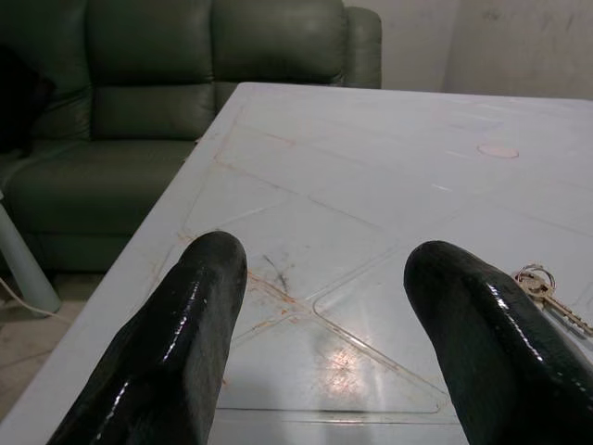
How far is point (330, 198) from me, looking through this camera? Use a full sentence.

The camera is separated from point (330, 198) by 35.3 cm.

How much farther from the camera is point (502, 108) than point (387, 378)? Use a full sentence.

The additional distance from the camera to point (502, 108), beyond point (387, 378), is 58.1 cm.

Which is nearer in depth, point (26, 350) or point (487, 200)? Use a full sentence.

The nearer to the camera, of point (26, 350) and point (487, 200), is point (487, 200).

Estimate how far from the lens point (263, 324) is. Use a full sentence.

The image puts point (263, 324) at a depth of 21.5 cm.

Depth estimate for point (287, 179), please. Use a full sentence.

The depth of point (287, 179) is 39.1 cm.

What is the distance between point (287, 179) and point (387, 378), measured point to point? Use a full sentence.

Point (287, 179) and point (387, 378) are 24.5 cm apart.

